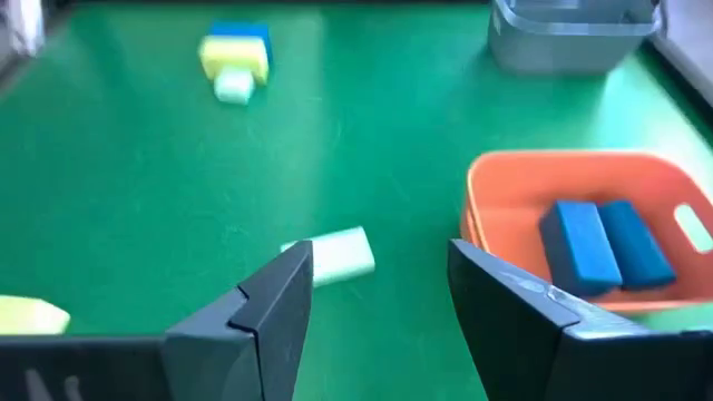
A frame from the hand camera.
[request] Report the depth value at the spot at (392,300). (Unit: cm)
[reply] approximately 24.3 cm
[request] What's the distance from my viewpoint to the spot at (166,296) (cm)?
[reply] approximately 24.2 cm
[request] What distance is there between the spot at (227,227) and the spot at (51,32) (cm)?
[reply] approximately 38.7 cm
